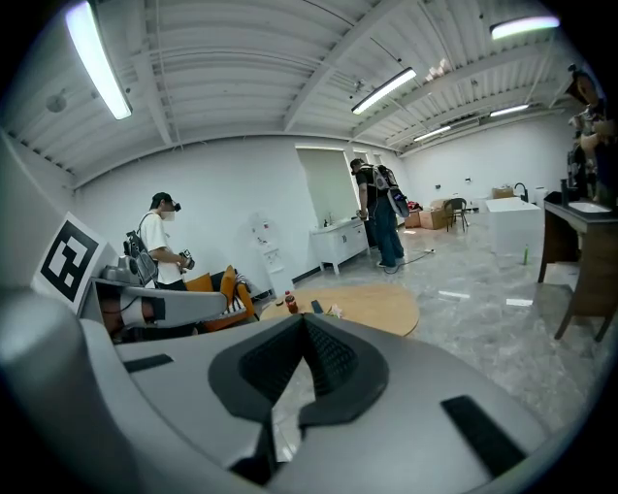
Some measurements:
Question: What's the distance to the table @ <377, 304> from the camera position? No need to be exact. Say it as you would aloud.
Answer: seventy-six centimetres

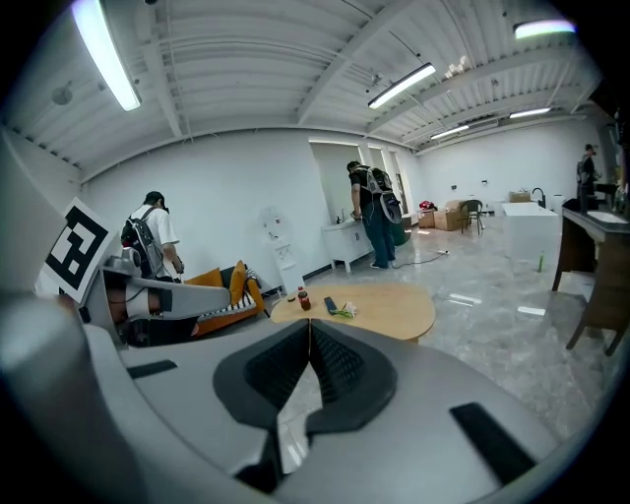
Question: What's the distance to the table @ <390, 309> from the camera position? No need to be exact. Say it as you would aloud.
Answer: sixty-nine centimetres

